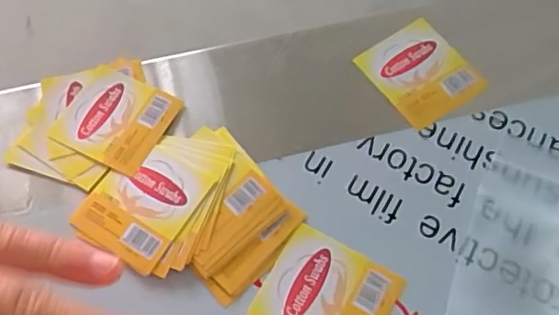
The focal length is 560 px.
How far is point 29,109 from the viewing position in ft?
0.770

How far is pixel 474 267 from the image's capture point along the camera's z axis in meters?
0.203

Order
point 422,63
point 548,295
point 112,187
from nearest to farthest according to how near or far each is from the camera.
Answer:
point 548,295, point 112,187, point 422,63

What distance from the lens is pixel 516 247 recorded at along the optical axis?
0.205 metres

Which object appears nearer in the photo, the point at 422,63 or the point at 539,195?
the point at 539,195

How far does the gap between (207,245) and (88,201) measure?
50 millimetres

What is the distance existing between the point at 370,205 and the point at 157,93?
0.328ft

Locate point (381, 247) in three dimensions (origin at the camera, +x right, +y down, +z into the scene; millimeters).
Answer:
(37, 33, 207)

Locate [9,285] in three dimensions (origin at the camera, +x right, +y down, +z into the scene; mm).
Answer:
(-77, 36, 161)

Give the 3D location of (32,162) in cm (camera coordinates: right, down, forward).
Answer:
(-9.8, 0.2, 22.4)

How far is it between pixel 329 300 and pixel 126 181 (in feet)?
0.293

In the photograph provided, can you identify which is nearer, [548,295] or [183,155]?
[548,295]

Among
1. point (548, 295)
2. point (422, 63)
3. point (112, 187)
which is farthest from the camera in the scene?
point (422, 63)

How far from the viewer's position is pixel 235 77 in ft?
0.798

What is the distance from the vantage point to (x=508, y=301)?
0.647ft

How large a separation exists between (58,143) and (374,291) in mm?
137

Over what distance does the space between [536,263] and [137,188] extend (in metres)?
0.149

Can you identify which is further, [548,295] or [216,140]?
[216,140]

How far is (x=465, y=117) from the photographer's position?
0.750ft

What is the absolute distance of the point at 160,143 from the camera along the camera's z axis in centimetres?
22.5

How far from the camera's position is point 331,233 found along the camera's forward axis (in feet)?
0.687

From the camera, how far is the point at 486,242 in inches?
8.10

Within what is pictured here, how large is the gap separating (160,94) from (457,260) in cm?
13.5
